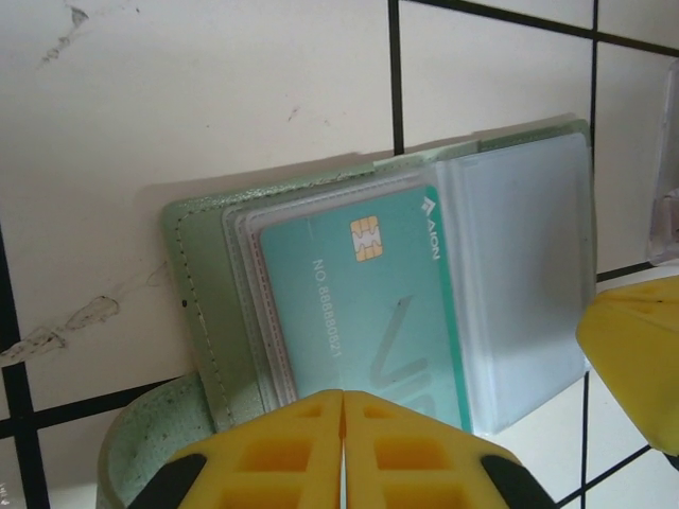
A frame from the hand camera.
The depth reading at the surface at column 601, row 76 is 6.7 inches.
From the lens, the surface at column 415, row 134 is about 5.0 inches away.
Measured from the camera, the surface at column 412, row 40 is 4.9 inches away.
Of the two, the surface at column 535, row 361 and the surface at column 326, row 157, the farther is the surface at column 535, row 361.
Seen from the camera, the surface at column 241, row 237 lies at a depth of 4.0 inches.
